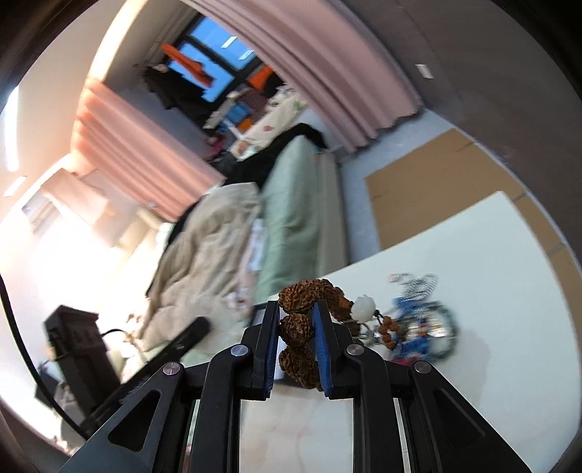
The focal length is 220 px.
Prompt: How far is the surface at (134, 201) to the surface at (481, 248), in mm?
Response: 2893 mm

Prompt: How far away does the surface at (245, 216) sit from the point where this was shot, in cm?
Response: 72.6 cm

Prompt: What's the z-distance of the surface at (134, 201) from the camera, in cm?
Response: 210.8 cm

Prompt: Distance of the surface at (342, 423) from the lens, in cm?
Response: 19.2 cm

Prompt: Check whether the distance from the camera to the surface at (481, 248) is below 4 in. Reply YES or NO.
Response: NO

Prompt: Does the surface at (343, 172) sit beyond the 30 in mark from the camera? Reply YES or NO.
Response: YES

